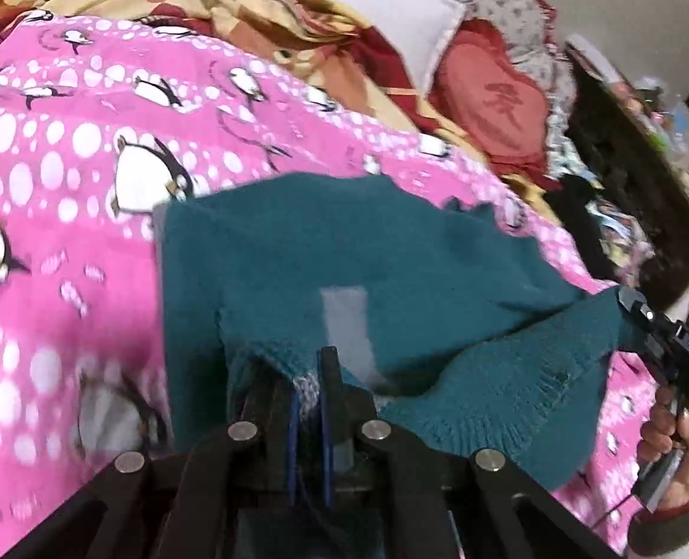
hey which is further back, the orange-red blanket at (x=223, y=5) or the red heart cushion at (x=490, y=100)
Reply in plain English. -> Looking at the orange-red blanket at (x=223, y=5) and the red heart cushion at (x=490, y=100), the one further back is the red heart cushion.
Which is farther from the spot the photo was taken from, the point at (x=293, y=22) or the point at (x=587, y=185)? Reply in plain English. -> Of the two, the point at (x=293, y=22) and the point at (x=587, y=185), the farther is the point at (x=587, y=185).
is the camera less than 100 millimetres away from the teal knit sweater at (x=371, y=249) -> nope
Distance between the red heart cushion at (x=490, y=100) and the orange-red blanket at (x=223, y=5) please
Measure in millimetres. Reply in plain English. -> The direct distance between the red heart cushion at (x=490, y=100) and the orange-red blanket at (x=223, y=5) works out to 591 millimetres.
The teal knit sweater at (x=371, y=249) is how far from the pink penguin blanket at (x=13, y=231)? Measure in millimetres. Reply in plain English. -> Taking depth into account, the pink penguin blanket at (x=13, y=231) and the teal knit sweater at (x=371, y=249) are 224 millimetres apart.
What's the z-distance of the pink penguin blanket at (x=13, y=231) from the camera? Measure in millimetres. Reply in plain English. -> Looking through the camera, the pink penguin blanket at (x=13, y=231) is about 144 millimetres away.
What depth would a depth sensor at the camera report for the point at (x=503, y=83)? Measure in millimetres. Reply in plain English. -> Seen from the camera, the point at (x=503, y=83) lies at a depth of 718 millimetres.
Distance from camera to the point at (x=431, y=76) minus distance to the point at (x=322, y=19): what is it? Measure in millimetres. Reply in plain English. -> Depth-wise, the point at (x=431, y=76) exceeds the point at (x=322, y=19) by 204 millimetres.
